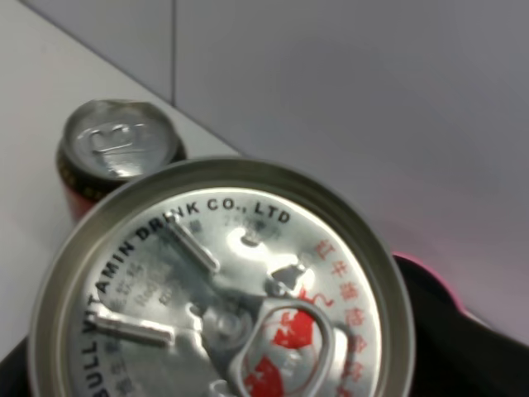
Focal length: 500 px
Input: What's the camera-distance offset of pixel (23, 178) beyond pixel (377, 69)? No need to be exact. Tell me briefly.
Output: Just about 0.09 metres.
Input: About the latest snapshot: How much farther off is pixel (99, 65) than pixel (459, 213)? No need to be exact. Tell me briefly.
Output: Something like 0.15 metres.
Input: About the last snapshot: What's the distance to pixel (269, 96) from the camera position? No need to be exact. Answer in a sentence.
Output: It's about 0.34 metres away.
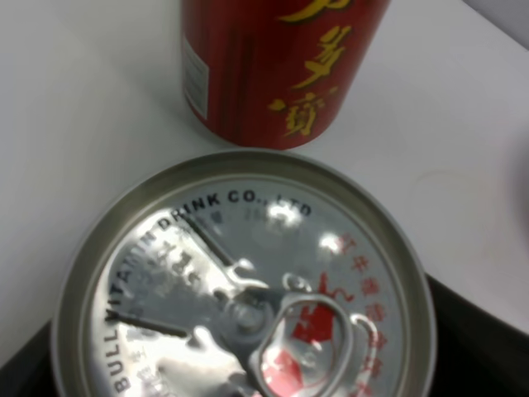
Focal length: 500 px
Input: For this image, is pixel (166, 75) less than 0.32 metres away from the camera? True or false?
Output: true
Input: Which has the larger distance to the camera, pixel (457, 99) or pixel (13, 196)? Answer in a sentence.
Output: Pixel (457, 99) is more distant.
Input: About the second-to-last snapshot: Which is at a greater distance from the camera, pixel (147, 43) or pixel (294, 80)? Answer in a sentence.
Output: Pixel (147, 43) is more distant.
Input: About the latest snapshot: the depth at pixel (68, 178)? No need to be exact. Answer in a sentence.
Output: It's 0.18 metres away.
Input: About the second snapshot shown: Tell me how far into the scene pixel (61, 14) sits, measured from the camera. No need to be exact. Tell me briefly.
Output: 0.21 metres or so.
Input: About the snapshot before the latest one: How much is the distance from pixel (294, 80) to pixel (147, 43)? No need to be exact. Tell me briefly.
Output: About 0.15 metres apart.
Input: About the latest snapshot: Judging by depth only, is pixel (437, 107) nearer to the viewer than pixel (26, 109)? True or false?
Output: false
